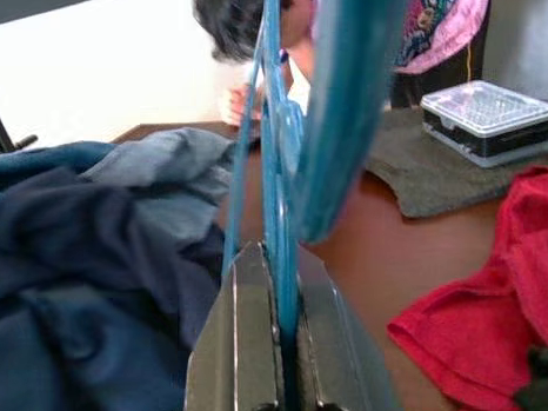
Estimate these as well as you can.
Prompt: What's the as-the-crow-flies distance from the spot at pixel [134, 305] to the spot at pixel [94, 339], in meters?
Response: 0.028m

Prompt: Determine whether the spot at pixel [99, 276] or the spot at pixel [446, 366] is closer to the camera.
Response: The spot at pixel [99, 276]

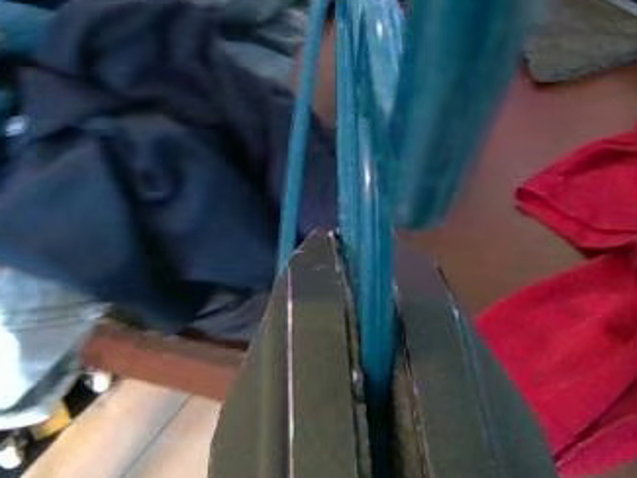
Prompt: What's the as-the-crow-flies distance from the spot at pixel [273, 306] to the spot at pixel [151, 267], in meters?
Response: 0.289m

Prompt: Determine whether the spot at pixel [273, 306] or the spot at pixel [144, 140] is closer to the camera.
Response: The spot at pixel [273, 306]

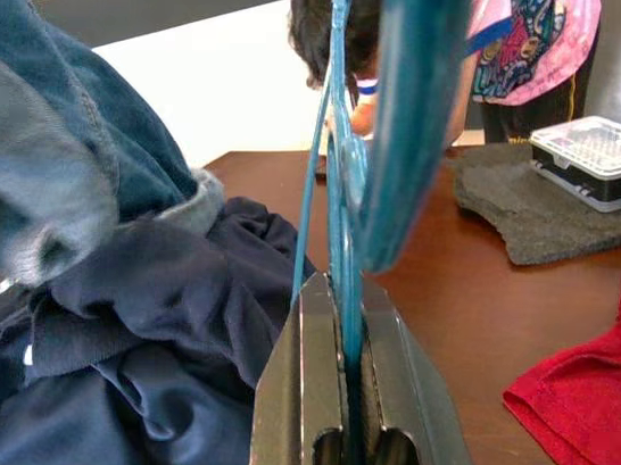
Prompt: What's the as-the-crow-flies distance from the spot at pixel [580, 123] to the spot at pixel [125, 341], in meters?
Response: 0.569m

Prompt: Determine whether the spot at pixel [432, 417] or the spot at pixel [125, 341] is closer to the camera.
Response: The spot at pixel [432, 417]

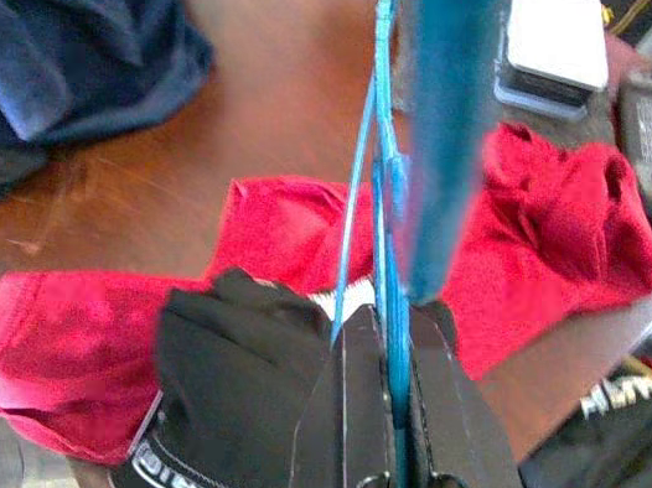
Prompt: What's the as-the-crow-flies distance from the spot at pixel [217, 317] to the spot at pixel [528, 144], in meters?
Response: 0.288m

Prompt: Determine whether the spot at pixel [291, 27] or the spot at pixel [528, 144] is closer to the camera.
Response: The spot at pixel [528, 144]

